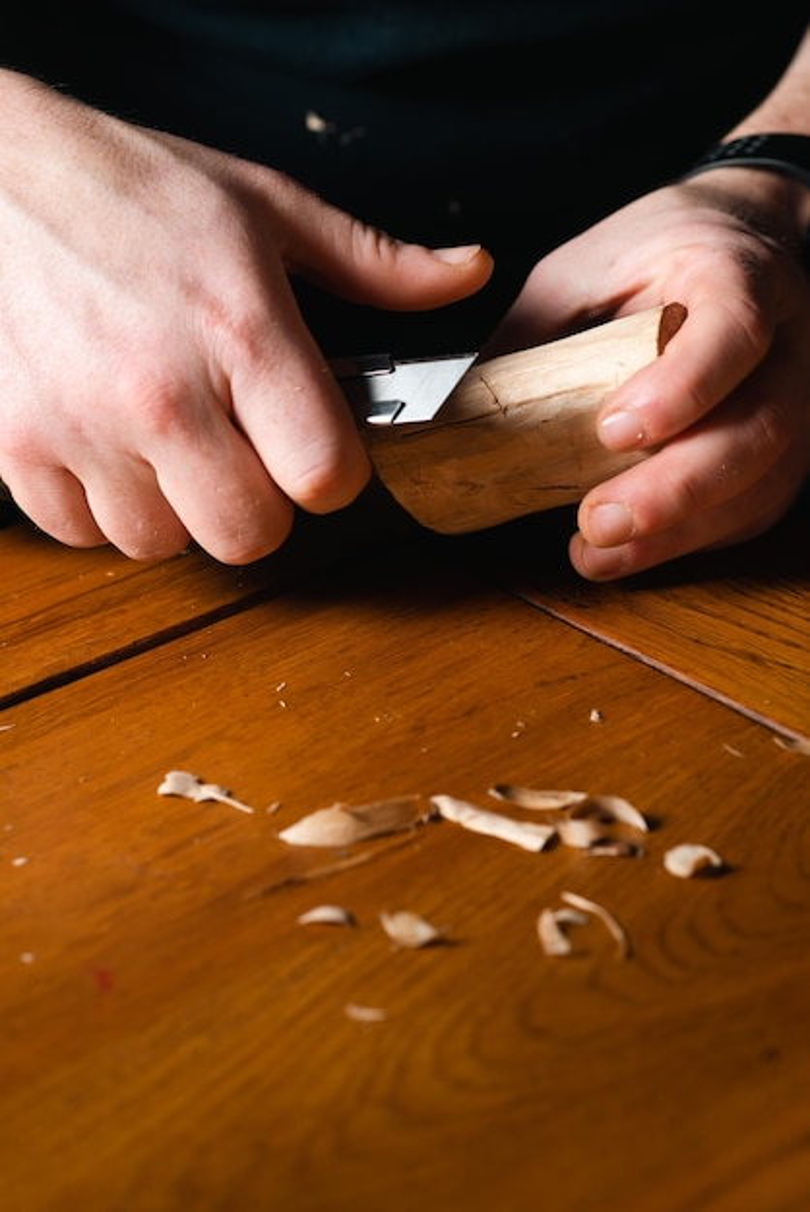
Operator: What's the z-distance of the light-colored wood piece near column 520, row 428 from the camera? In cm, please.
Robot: 57.4 cm
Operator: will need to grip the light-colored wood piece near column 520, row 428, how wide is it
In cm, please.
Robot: 5.1 cm
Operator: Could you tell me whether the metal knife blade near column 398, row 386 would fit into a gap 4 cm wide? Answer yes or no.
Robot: yes
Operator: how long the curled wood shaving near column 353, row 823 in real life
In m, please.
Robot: 0.037 m
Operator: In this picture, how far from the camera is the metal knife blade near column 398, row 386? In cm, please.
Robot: 57.1 cm
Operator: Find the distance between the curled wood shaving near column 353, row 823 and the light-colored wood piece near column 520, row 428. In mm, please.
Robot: 153 mm
